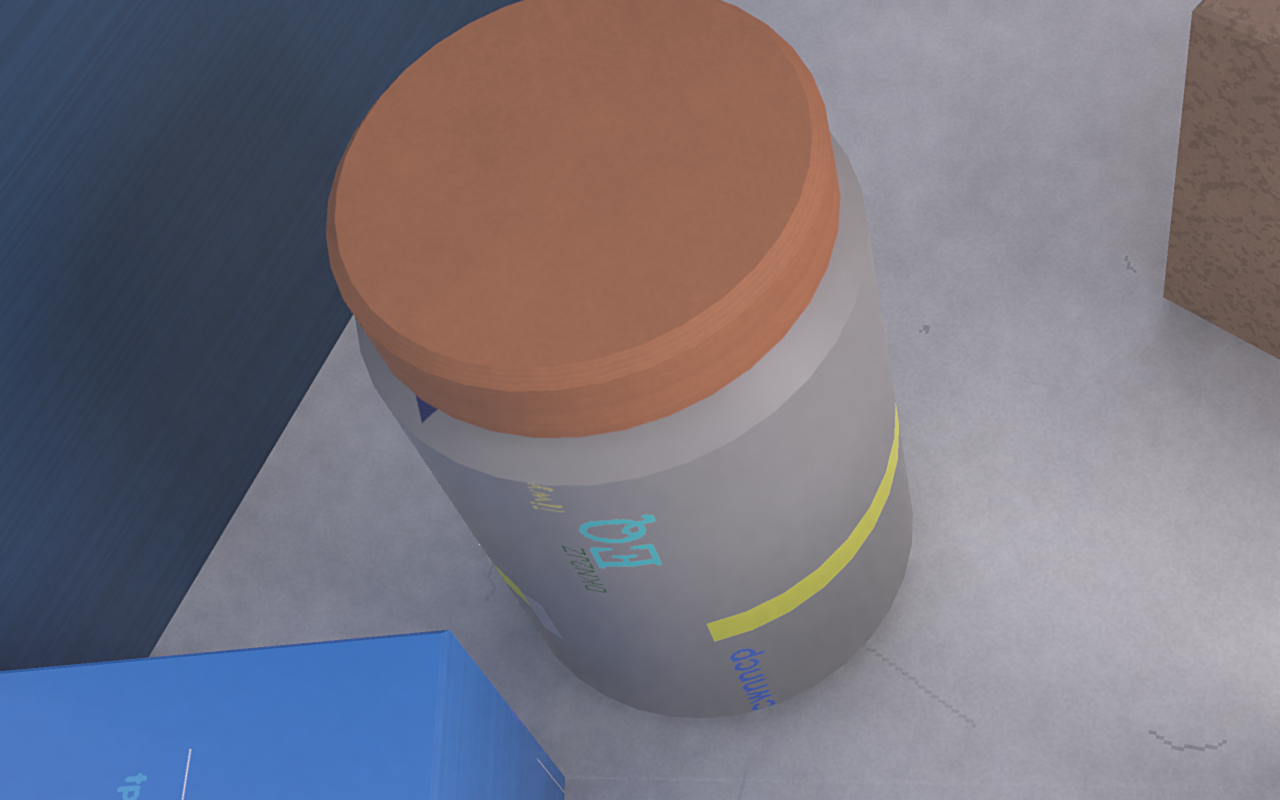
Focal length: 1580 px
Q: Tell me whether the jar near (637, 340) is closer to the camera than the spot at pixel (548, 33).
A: yes
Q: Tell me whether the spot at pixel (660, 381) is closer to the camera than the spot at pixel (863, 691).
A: yes
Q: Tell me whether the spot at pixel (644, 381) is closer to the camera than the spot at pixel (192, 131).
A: yes
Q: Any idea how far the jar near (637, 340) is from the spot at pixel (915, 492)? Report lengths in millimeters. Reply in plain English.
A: Straight line: 117 millimeters.
